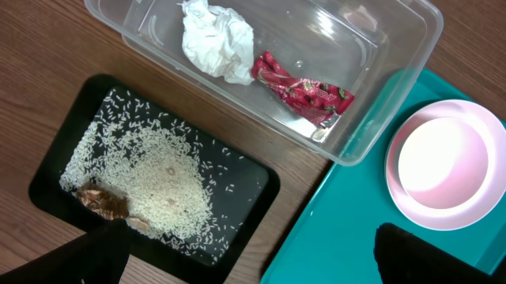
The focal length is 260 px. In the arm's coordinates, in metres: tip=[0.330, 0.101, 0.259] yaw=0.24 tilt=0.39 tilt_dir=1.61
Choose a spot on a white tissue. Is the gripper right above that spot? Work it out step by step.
White tissue: pixel (218, 31)
Spot straight below the gripper: (238, 152)
Error right in the picture ≈ -0.025 m
Error up in the picture ≈ 0.149 m
Picture right, in the arm's axes = (cos(yaw), sin(yaw)) = (cos(0.24), sin(0.24)) = (0.971, 0.238)
Picture up, in the arm's axes = (-sin(yaw), cos(yaw)) = (-0.238, 0.971)
Move = error right × picture right + error up × picture up = -0.025 × (0.971, 0.238) + 0.149 × (-0.238, 0.971) = (-0.060, 0.139) m
Goal = tip + move = (0.330, 0.101) + (-0.060, 0.139) = (0.270, 0.240) m
Distance to move = √((-0.060)² + 0.139²) = 0.151 m
Lined up (within 0.02 m)? 0.151 ≥ 0.02, so no
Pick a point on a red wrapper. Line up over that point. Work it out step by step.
Red wrapper: pixel (317, 99)
Spot straight below the gripper: (238, 152)
Error right in the picture ≈ 0.093 m
Error up in the picture ≈ 0.071 m
Picture right, in the arm's axes = (cos(yaw), sin(yaw)) = (cos(0.24), sin(0.24)) = (0.971, 0.238)
Picture up, in the arm's axes = (-sin(yaw), cos(yaw)) = (-0.238, 0.971)
Move = error right × picture right + error up × picture up = 0.093 × (0.971, 0.238) + 0.071 × (-0.238, 0.971) = (0.073, 0.091) m
Goal = tip + move = (0.330, 0.101) + (0.073, 0.091) = (0.403, 0.192) m
Distance to move = √(0.073² + 0.091²) = 0.117 m
Lined up to begin with (within 0.02 m)? 0.117 ≥ 0.02, so no
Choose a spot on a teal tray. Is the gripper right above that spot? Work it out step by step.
Teal tray: pixel (324, 255)
Spot straight below the gripper: (238, 152)
Error right in the picture ≈ 0.127 m
Error up in the picture ≈ -0.155 m
Picture right, in the arm's axes = (cos(yaw), sin(yaw)) = (cos(0.24), sin(0.24)) = (0.971, 0.238)
Picture up, in the arm's axes = (-sin(yaw), cos(yaw)) = (-0.238, 0.971)
Move = error right × picture right + error up × picture up = 0.127 × (0.971, 0.238) + (-0.155) × (-0.238, 0.971) = (0.160, -0.120) m
Goal = tip + move = (0.330, 0.101) + (0.160, -0.120) = (0.490, -0.019) m
Distance to move = √(0.160² + (-0.120)²) = 0.200 m
Lined up (within 0.02 m)? 0.200 ≥ 0.02, so no
